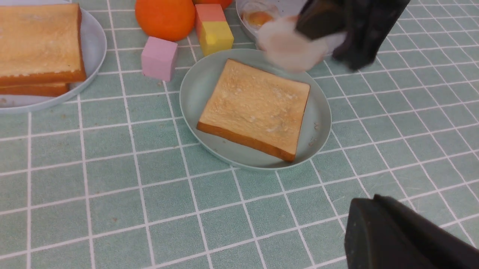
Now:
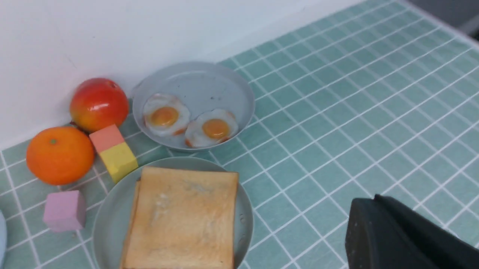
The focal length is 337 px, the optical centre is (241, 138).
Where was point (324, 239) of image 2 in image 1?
[391, 171]
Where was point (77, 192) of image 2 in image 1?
[176, 45]
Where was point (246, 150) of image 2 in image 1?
[331, 74]
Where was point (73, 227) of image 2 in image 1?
[162, 77]
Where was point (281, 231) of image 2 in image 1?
[350, 149]
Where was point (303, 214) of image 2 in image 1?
[375, 144]
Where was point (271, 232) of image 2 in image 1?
[340, 147]
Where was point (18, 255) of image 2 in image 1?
[107, 81]
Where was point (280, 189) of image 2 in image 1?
[357, 117]
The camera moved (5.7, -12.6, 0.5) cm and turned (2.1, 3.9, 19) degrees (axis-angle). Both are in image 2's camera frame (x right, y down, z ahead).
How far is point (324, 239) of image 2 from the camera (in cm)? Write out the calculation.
Match in image 1: (391, 171)
Lens distortion: small
Without the rotation = (391, 171) rotated by (-2.1, -3.9, -19) degrees = (369, 137)
Disparity in y = 137 - 239 = -102 px
Pixels from centre = 137 - 138 = -1 px
Depth = (focal length * move down - pixels from centre * move ahead) / disparity = (337 * (-12.6) - (-1) * 0.5) / (-102) = (-4246.2 - (-0.5)) / (-102) = -4245.7 / (-102) = 41.6 cm
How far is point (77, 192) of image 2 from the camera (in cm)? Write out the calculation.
Match in image 1: (176, 45)
Lens distortion: small
Without the rotation = (176, 45) rotated by (-2.1, -3.9, -19) degrees = (128, 87)
Disparity in y = 87 - 192 = -105 px
Pixels from centre = 87 - 138 = -51 px
Depth = (focal length * move down - pixels from centre * move ahead) / disparity = (337 * (-12.6) - (-51) * 0.5) / (-105) = (-4246.2 - (-25.5)) / (-105) = -4220.7 / (-105) = 40.2 cm
